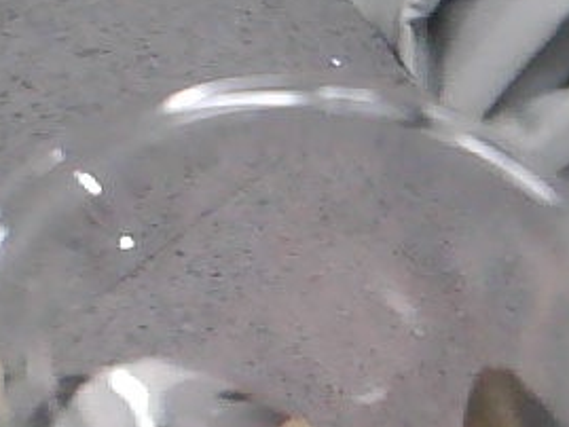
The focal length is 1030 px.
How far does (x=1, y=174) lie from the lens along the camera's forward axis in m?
0.329

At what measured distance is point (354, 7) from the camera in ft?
1.726

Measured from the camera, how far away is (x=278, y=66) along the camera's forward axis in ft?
1.499

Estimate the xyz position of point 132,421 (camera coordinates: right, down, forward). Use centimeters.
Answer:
(-1.5, 2.1, 10.5)

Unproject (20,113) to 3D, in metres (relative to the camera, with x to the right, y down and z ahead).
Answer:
(-0.089, -0.034, 0.348)

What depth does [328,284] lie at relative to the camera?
38.3cm

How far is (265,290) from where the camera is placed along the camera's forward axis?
33.3 centimetres

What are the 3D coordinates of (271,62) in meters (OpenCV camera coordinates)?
(-0.006, -0.067, 0.456)

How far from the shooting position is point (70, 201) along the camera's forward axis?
301 millimetres

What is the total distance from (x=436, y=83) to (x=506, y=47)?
51mm

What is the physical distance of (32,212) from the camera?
0.303 metres

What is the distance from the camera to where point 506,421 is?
0.327 ft

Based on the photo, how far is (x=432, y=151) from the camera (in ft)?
1.730
